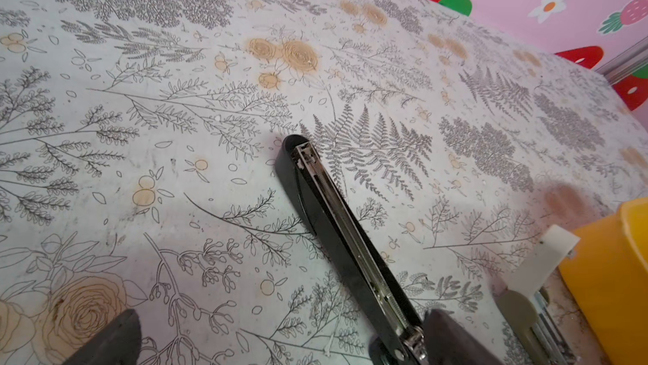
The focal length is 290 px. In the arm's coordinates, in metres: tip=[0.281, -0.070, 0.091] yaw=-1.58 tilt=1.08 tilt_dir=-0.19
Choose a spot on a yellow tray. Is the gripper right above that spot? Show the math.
Yellow tray: at (627, 249)
Where the gripper would land: (232, 343)
Error right in the image ~ 0.300 m
Error up in the image ~ 0.060 m
Image right, in the arm's axes = (cos(yaw), sin(yaw)) = (cos(-1.58), sin(-1.58)) = (-0.009, -1.000)
Image up, in the arm's axes = (-sin(yaw), cos(yaw)) = (1.000, -0.009)
Move = error right * image right + error up * image up = 0.300 * (-0.009, -1.000) + 0.060 * (1.000, -0.009) = (0.057, -0.301) m
New position = tip + move = (0.281, -0.070) + (0.057, -0.301) = (0.338, -0.371) m
Distance to move = sqrt(0.057**2 + (-0.301)**2) = 0.306 m
Lined up (within 0.02 m)? 0.306 >= 0.02, so no
